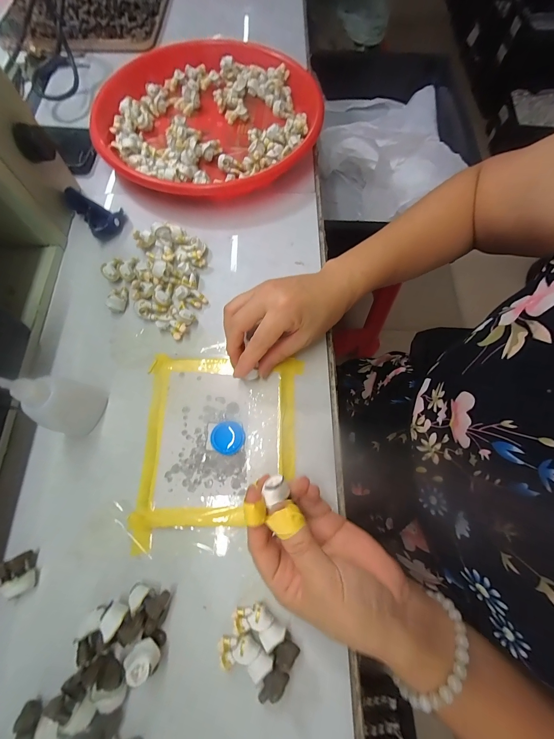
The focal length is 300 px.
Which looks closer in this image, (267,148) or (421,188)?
(267,148)

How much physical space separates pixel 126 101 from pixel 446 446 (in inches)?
22.84

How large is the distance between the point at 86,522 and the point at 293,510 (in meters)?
0.184

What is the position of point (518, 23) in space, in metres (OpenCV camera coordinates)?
(1.212, -1.739, 1.503)

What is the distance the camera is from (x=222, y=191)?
350mm

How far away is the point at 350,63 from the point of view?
602 millimetres

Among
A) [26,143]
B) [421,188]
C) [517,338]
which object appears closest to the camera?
[517,338]

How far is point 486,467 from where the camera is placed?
8.42 inches

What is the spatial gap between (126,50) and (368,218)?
479 mm

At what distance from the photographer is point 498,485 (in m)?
0.205

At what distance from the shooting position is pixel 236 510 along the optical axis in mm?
249

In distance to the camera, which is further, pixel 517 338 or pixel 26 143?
pixel 26 143

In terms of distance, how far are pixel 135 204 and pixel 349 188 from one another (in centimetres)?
41.5

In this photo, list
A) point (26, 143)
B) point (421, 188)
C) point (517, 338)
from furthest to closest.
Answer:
point (421, 188) > point (26, 143) > point (517, 338)

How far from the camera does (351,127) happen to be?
1.732ft

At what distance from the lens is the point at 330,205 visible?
575 millimetres

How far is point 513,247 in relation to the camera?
0.287m

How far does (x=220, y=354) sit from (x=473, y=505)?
248 mm

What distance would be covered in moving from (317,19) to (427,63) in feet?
1.363

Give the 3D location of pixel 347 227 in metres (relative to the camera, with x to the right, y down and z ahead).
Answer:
(0.106, -0.213, 0.448)

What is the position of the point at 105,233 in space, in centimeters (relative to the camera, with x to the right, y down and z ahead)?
(-20.4, -16.1, 35.6)

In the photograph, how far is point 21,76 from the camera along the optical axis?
0.460m

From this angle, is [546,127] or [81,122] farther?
[546,127]
